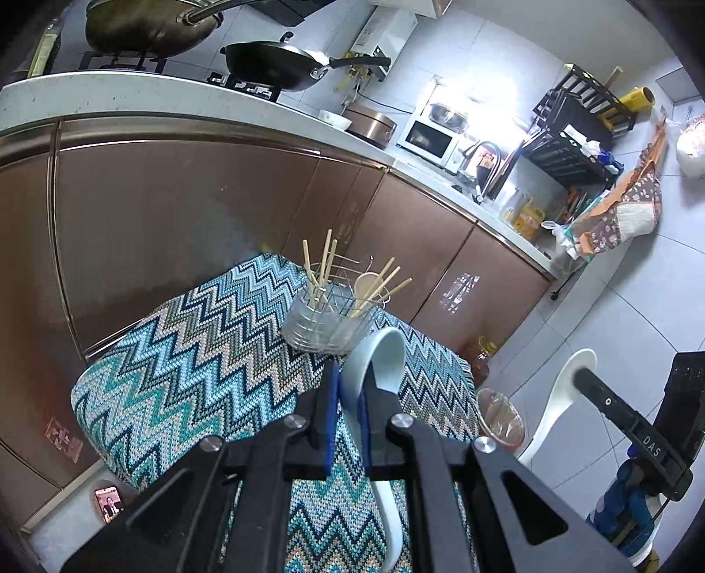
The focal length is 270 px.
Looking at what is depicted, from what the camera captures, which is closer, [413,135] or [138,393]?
[138,393]

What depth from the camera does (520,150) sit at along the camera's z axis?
1.207 meters

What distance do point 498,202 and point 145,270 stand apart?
1.716m

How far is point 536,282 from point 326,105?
1432 millimetres

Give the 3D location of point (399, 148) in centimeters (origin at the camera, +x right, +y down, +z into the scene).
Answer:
(30.3, -87.9, 155.4)

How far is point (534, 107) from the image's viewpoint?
3.718ft

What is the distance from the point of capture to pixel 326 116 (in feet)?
3.834

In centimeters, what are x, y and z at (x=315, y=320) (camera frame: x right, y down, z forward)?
(-5.6, 5.2, 40.3)

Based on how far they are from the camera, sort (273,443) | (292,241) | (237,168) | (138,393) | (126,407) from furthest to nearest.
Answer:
(292,241) → (237,168) → (138,393) → (126,407) → (273,443)

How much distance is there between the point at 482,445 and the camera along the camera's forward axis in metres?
0.064

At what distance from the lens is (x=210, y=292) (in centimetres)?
44.6

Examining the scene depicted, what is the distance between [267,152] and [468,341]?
1.182 meters

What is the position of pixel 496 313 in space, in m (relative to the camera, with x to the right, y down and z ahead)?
(0.668, 0.119, 1.128)

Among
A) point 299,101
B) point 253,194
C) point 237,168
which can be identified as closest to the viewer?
point 237,168

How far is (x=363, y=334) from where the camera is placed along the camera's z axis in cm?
46.5

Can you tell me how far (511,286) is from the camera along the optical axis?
106.6 cm

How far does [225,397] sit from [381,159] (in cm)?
93.6

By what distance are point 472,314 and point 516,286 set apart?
247mm

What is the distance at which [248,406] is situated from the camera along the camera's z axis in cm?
31.1

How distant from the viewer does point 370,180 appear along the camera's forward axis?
3.364ft

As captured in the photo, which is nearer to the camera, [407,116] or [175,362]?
[175,362]

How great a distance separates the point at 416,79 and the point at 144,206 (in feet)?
5.819

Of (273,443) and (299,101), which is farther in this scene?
(299,101)
